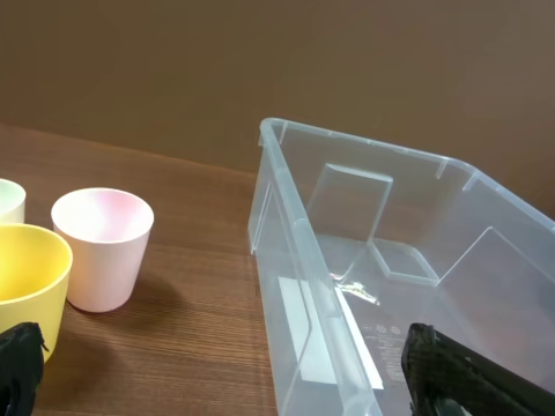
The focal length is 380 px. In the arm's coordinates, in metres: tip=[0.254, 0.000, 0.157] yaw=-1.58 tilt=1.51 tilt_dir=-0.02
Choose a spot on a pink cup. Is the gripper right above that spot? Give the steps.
Pink cup: pixel (102, 215)
Spot straight below the gripper: below the image
Gap right in the image ≈ -0.084 m
Gap up in the image ≈ 0.215 m
Image right, in the arm's axes = (cos(yaw), sin(yaw)) = (cos(-1.58), sin(-1.58)) = (-0.009, -1.000)
Image up, in the arm's axes = (-sin(yaw), cos(yaw)) = (1.000, -0.009)
Move = gap right × image right + gap up × image up = -0.084 × (-0.009, -1.000) + 0.215 × (1.000, -0.009) = (0.216, 0.082) m
Target = tip + move = (0.254, 0.000) + (0.216, 0.082) = (0.470, 0.082) m
Distance to move = √(0.216² + 0.082²) = 0.231 m
Lined up (within 0.02 m)? 0.231 ≥ 0.02, so no
